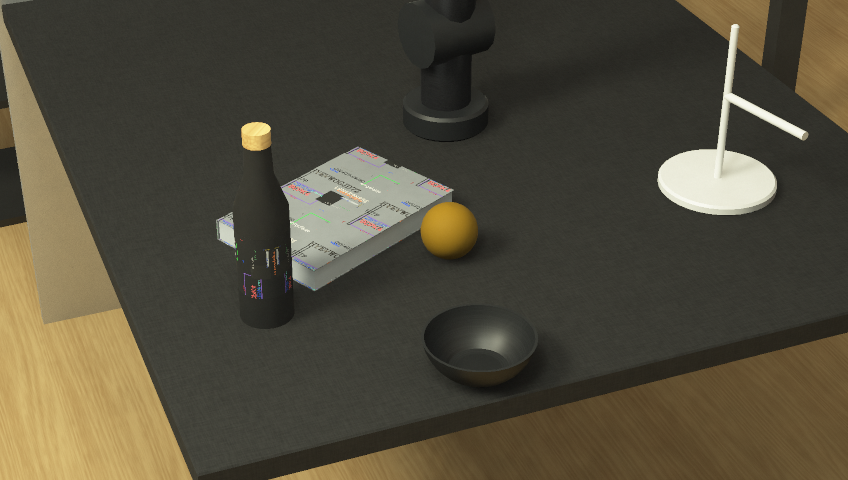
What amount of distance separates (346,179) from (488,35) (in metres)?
0.278

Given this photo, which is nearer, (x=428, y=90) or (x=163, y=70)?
(x=428, y=90)

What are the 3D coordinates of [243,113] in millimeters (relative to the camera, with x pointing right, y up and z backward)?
(-245, 172, -2144)

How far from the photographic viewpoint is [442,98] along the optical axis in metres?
2.067

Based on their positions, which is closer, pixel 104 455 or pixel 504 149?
pixel 504 149

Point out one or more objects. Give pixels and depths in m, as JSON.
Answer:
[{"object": "book", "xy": [349, 213], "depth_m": 1.872}]

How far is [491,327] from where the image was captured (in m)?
1.688

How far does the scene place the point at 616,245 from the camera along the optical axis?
6.124ft

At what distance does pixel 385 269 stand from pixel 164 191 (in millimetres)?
329

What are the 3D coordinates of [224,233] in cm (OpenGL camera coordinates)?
(-23.5, 0.8, -186.4)

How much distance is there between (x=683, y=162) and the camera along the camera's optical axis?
2.006m

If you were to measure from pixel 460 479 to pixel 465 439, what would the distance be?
9.6cm

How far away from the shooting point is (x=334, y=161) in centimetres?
197.7

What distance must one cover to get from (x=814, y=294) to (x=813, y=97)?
1.809 metres

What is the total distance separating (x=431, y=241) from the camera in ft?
5.931

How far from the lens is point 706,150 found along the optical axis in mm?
2032

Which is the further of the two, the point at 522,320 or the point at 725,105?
the point at 725,105

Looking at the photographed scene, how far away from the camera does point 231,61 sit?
89.72 inches
